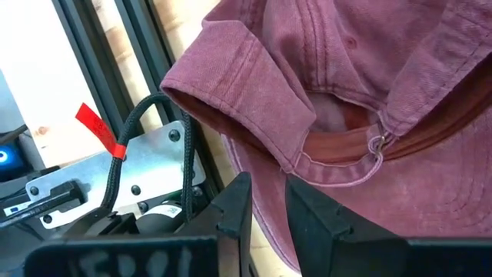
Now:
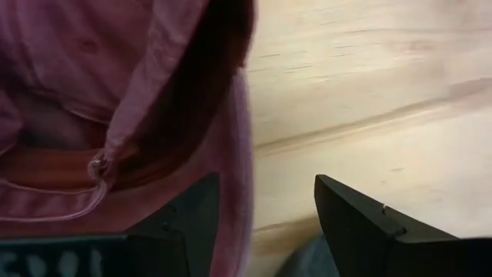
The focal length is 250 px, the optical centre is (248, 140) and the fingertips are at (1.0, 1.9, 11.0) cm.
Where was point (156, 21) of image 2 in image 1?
[465, 4]
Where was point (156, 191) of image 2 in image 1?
[414, 163]
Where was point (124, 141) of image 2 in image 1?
[422, 117]
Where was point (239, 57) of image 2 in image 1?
out of view
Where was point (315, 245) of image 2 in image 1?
out of view
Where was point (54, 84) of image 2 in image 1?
[337, 79]
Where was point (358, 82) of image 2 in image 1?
out of view
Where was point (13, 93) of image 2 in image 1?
[306, 92]
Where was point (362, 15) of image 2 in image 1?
out of view
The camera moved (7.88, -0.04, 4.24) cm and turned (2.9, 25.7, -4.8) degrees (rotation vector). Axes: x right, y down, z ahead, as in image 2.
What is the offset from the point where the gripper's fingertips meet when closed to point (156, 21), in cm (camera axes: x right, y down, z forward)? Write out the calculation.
Same point in image 1: (465, 4)
Lens distortion: small
Without the rotation = (465, 4) rotated by (-2.9, -25.7, 4.8) degrees = (321, 58)
Parallax in x = 321 - 156 = 165 px
Pixels from centre = 321 - 248 = 73 px
Depth = (focal length * move right - pixels from centre * move ahead) / parallax = (250 * 7.88 - 73 * 4.24) / 165 = (1970 - 309.52) / 165 = 1660.48 / 165 = 10.1 cm
Right of the camera = (x - centre x) * depth / focal length = (156 - 248) * 10.1 / 250 = -3.7 cm
Down from the camera = (y - centre y) * depth / focal length = (21 - 140) * 10.1 / 250 = -4.8 cm
From the fingertips = (right, down, depth) - fingertips = (-3.7, -4.8, 10.1) - (1.0, 1.9, 11.0) = (-4.7, -6.7, -0.9) cm
Is that point where the fingertips would close? no
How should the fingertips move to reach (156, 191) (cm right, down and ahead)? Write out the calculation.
Same point in image 1: (414, 163)
Lens distortion: small
Without the rotation = (414, 163) rotated by (-2.9, -25.7, 4.8) degrees = (281, 179)
Parallax in x = 281 - 156 = 125 px
Pixels from centre = 281 - 248 = 33 px
Depth = (focal length * move right - pixels from centre * move ahead) / parallax = (250 * 7.88 - 33 * 4.24) / 125 = (1970 - 139.92) / 125 = 1830.08 / 125 = 14.6 cm
Right of the camera = (x - centre x) * depth / focal length = (156 - 248) * 14.6 / 250 = -5.4 cm
Down from the camera = (y - centre y) * depth / focal length = (191 - 140) * 14.6 / 250 = 3.0 cm
From the fingertips = (right, down, depth) - fingertips = (-5.4, 3.0, 14.6) - (1.0, 1.9, 11.0) = (-6.4, 1.1, 3.6) cm
Is that point where the fingertips would close? no
